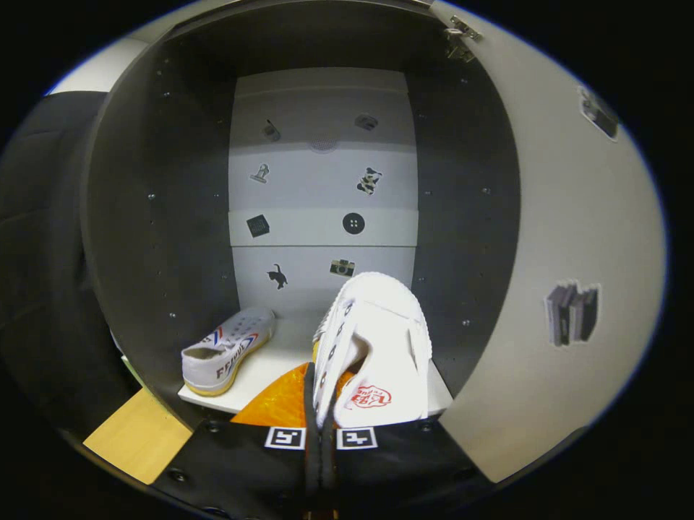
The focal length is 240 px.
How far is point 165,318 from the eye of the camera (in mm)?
201

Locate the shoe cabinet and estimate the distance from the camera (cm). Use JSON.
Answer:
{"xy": [158, 216], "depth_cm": 19.7}

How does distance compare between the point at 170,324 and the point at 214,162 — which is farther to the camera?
the point at 214,162

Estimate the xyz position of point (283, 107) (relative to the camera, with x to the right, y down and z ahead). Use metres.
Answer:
(-0.109, -0.330, 0.344)

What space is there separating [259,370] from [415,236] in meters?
0.35

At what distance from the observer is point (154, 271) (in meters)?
0.19

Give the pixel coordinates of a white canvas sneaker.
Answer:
(379, 347)

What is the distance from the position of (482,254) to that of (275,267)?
339mm

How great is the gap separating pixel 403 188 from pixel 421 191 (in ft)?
0.11

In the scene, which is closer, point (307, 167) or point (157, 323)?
point (157, 323)

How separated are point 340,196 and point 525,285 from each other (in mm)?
325

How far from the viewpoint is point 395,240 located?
41.5 cm

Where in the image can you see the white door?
(563, 216)

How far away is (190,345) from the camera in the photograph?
0.793 feet

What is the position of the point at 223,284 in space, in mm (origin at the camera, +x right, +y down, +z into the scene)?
(-211, 48, 367)

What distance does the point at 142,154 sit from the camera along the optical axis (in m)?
0.15

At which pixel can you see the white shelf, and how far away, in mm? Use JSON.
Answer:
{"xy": [281, 357], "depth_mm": 305}

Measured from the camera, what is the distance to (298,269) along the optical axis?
1.380 feet

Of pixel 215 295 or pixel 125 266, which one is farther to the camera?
pixel 215 295

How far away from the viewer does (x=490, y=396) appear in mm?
149

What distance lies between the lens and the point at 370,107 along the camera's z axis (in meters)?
0.35
